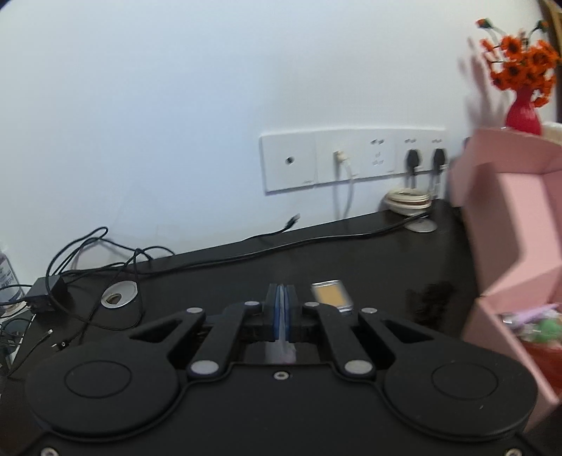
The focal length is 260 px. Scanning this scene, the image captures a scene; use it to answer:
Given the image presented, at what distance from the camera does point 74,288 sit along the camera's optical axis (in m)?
0.306

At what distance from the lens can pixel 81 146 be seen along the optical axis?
0.987 ft

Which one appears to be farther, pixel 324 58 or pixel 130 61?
pixel 324 58

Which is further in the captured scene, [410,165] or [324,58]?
[410,165]

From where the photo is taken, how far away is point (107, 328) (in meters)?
0.236

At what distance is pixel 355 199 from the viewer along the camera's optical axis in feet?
1.557

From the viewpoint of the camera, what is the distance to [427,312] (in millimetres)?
209

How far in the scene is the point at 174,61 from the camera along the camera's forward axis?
0.303 meters

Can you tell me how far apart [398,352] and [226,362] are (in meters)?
0.046

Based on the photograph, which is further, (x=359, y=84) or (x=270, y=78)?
(x=359, y=84)

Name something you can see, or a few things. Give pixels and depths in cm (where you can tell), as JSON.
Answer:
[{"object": "thin alcohol pad packet", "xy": [281, 351]}, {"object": "cable grommet", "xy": [117, 295]}, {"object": "black desk", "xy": [351, 260], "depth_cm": 34.2}, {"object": "tan insert", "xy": [332, 293], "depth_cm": 27.7}, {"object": "open pink box", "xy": [509, 228]}]

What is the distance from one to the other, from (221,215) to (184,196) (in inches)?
2.66

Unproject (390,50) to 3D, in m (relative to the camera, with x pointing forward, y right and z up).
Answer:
(0.382, 0.206, 0.339)

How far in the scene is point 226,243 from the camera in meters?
0.429

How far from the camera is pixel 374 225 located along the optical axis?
0.430m

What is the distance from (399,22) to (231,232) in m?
0.529

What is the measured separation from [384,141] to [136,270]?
0.466 m

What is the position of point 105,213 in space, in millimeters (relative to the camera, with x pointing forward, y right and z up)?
(351, -279, 24)
